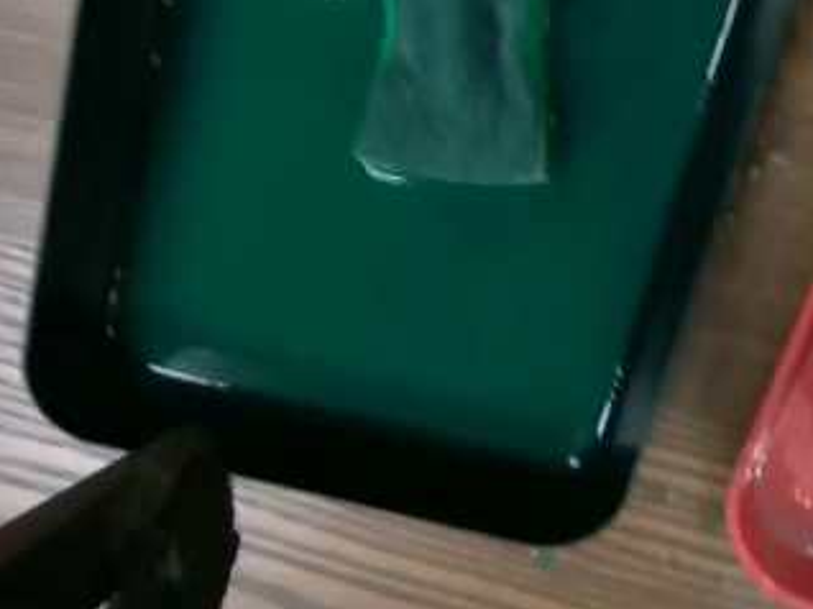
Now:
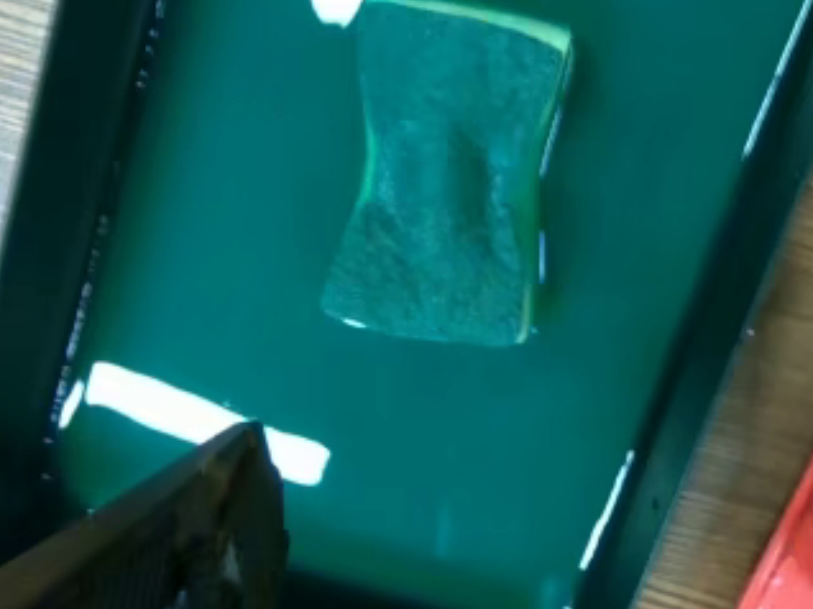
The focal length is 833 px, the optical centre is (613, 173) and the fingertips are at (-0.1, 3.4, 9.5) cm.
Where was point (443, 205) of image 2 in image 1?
[458, 53]
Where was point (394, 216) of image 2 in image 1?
[414, 68]
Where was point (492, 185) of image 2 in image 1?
[502, 35]
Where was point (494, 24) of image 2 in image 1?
out of view
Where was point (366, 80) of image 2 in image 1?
out of view
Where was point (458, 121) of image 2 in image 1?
out of view
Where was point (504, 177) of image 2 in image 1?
[513, 27]
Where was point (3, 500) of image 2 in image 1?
[77, 356]
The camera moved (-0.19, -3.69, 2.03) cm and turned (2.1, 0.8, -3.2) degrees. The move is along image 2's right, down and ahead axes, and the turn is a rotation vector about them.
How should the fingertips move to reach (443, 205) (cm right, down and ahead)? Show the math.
In image 1: (458, 53)
Lens distortion: small
Corrected for the turn = (458, 53) rotated by (-2.1, -0.8, 3.2) degrees = (453, 75)
Parallax in y = 75 - 205 = -130 px
Pixels from centre = 75 - 173 = -98 px
Depth = (focal length * move down - pixels from centre * move ahead) / parallax = (833 * (-3.69) - (-98) * 2.03) / (-130) = (-3073.77 - (-198.94)) / (-130) = -2874.83 / (-130) = 22.1 cm
Right of the camera = (x - centre x) * depth / focal length = (443 - 613) * 22.1 / 833 = -4.5 cm
Down from the camera = (y - centre y) * depth / focal length = (205 - 173) * 22.1 / 833 = 0.8 cm
Offset = (right, down, depth) - fingertips = (-4.5, 0.8, 22.1) - (-0.1, 3.4, 9.5) = (-4.4, -2.6, 12.6) cm
Would closing now pinch that exact spot? no
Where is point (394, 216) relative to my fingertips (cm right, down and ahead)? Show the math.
In image 1: (414, 68)
Lens distortion: small
Corrected for the turn = (414, 68) rotated by (-2.1, -0.8, 3.2) degrees = (408, 87)
Parallax in y = 87 - 216 = -129 px
Pixels from centre = 87 - 173 = -86 px
Depth = (focal length * move down - pixels from centre * move ahead) / parallax = (833 * (-3.69) - (-86) * 2.03) / (-129) = (-3073.77 - (-174.58)) / (-129) = -2899.19 / (-129) = 22.5 cm
Right of the camera = (x - centre x) * depth / focal length = (394 - 613) * 22.5 / 833 = -5.9 cm
Down from the camera = (y - centre y) * depth / focal length = (216 - 173) * 22.5 / 833 = 1.2 cm
Offset = (right, down, depth) - fingertips = (-5.9, 1.2, 22.5) - (-0.1, 3.4, 9.5) = (-5.8, -2.2, 13.0) cm
Would closing now pinch that exact spot? no
